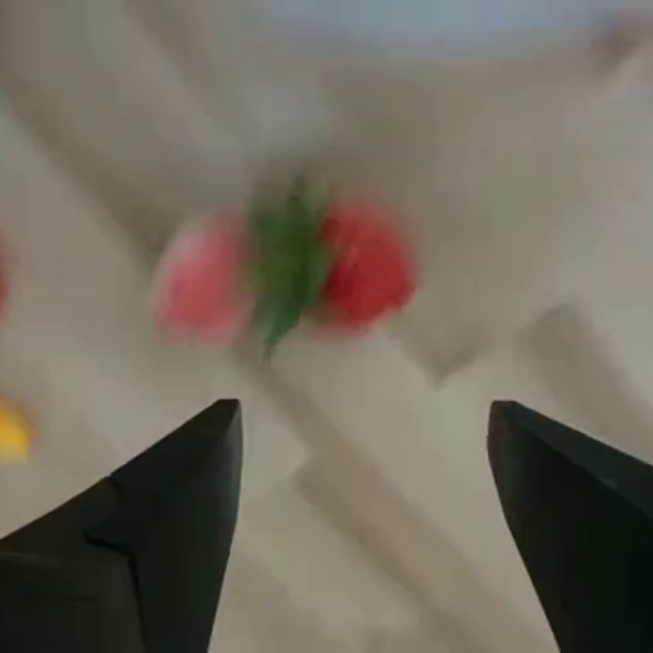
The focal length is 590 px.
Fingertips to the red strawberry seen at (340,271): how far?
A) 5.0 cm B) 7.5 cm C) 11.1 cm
A
